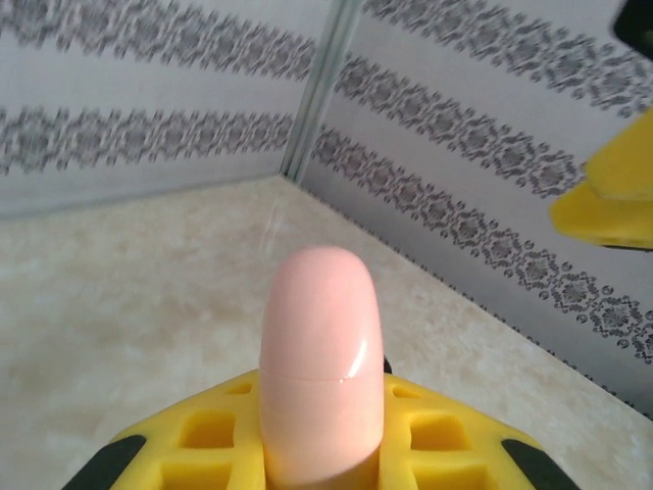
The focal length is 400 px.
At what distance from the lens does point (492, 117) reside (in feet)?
1.95

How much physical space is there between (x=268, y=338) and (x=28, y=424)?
0.29 m

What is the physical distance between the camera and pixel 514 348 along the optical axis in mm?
546

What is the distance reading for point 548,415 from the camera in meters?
0.45

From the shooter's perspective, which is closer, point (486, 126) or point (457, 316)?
point (457, 316)

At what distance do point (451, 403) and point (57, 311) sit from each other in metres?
0.37

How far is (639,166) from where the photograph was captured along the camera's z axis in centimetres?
13.0

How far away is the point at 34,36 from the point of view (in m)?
0.38

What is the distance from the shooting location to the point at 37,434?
26.4 cm

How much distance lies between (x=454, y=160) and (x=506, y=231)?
0.14m

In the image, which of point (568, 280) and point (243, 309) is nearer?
point (243, 309)

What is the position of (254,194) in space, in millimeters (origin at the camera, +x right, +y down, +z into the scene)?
(-107, -88, 660)

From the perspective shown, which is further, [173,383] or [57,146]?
[57,146]

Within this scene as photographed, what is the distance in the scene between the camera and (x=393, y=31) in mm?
646

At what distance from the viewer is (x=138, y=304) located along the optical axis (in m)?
0.38

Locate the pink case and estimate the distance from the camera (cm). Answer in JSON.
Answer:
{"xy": [321, 357], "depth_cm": 5.9}

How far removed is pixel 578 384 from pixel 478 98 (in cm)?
42.5

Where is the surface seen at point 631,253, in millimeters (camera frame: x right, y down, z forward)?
(422, 7, 538)
